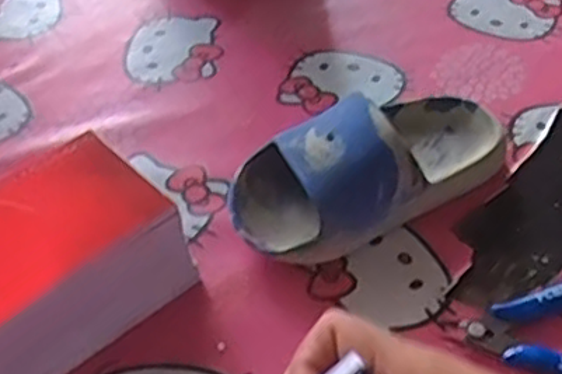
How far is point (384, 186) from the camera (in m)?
0.44
